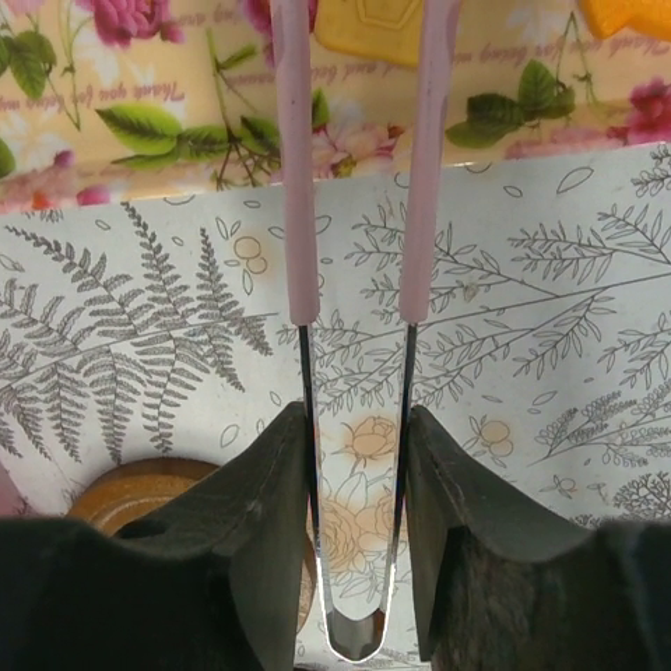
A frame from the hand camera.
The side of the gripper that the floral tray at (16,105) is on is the left.
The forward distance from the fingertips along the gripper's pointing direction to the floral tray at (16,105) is 9.0 centimeters.
